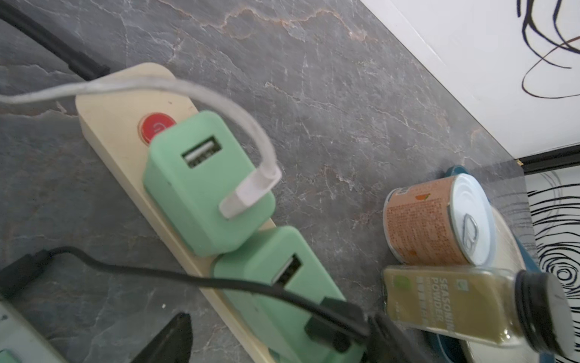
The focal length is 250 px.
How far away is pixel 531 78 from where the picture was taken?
0.411m

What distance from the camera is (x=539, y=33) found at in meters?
0.354

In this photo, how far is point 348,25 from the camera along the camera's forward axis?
0.927 feet

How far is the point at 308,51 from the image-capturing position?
0.234 metres

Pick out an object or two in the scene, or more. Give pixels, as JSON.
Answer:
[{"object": "black cable", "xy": [156, 275]}, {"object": "black plug", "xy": [328, 328]}, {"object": "green charger", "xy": [261, 263]}]

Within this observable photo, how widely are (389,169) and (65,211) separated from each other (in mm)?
263

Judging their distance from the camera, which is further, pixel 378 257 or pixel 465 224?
pixel 378 257

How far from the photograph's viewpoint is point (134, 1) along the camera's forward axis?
0.151 metres

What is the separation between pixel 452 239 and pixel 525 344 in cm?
6.7

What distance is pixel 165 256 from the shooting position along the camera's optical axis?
133mm

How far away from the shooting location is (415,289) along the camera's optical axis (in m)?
0.199

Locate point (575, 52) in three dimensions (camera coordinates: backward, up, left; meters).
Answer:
(-0.367, 0.170, -0.400)

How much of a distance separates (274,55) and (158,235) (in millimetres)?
158

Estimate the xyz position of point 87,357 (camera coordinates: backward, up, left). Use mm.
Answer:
(-108, -73, 90)

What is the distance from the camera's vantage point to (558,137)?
1.664 ft

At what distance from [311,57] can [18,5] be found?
19.5cm

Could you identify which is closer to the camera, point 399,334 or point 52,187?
point 399,334

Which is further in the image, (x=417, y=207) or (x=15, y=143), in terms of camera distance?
(x=417, y=207)
